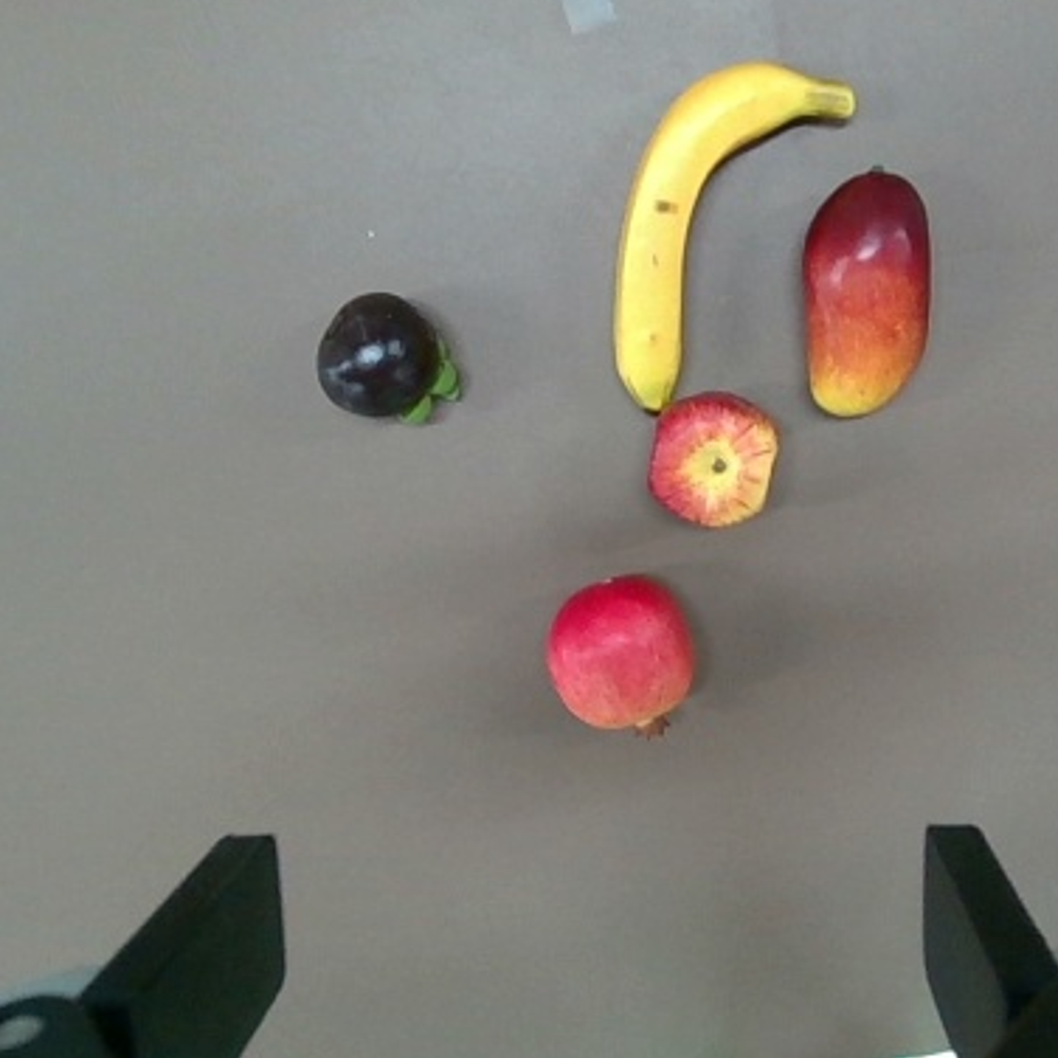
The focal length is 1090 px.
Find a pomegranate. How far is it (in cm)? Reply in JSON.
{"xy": [623, 654], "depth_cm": 55.2}
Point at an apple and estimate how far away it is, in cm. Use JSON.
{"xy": [716, 460], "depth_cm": 53.3}
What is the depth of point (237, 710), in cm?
62.0
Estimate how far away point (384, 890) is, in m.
0.642
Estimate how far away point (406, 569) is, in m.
0.606
